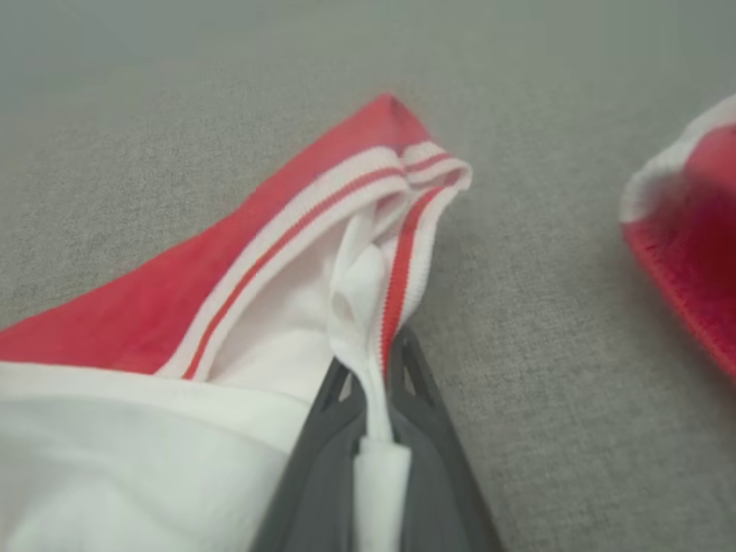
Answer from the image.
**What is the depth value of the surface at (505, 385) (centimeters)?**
About 11.9 cm.

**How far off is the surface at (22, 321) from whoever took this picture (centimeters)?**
About 16.1 cm.

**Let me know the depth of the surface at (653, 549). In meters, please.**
About 0.095 m.

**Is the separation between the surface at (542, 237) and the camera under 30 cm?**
Yes.

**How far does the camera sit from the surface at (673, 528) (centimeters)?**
About 9.5 cm.

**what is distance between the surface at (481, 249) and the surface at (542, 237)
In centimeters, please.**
About 2.0 cm.

